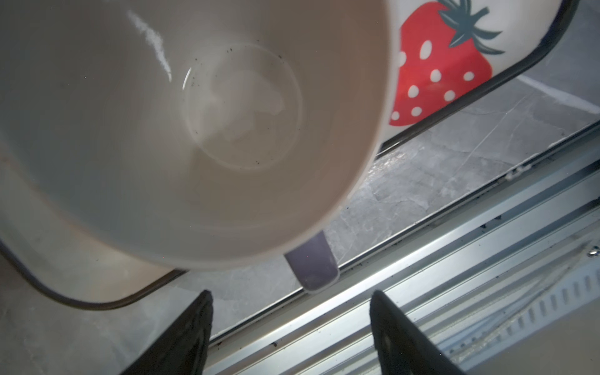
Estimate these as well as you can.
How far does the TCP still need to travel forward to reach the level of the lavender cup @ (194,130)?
Approximately 59 mm.
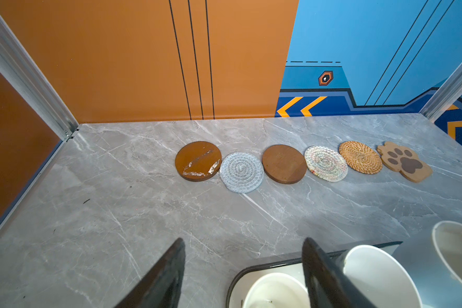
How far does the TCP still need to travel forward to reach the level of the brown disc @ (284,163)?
Approximately 305 mm.
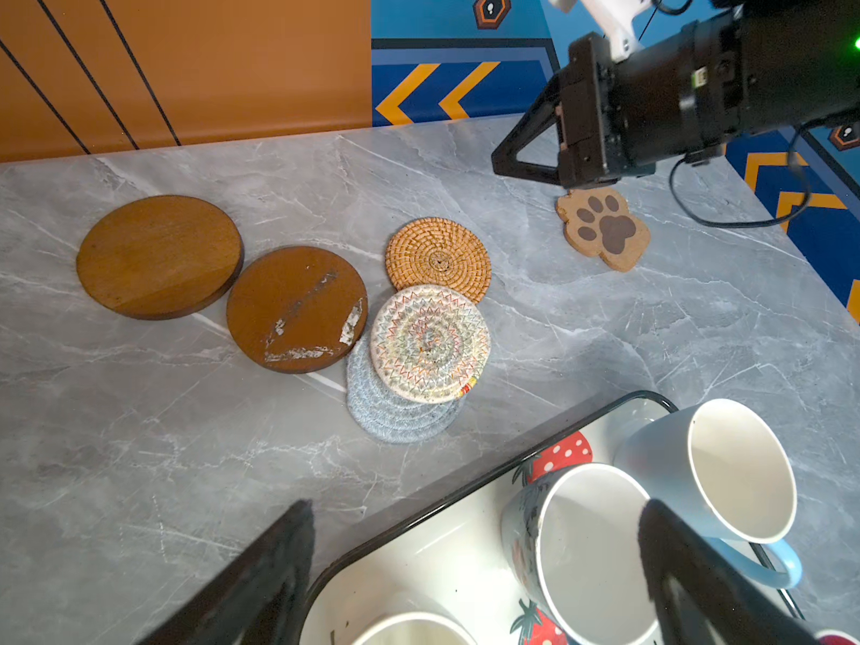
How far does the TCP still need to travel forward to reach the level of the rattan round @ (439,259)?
Approximately 292 mm.
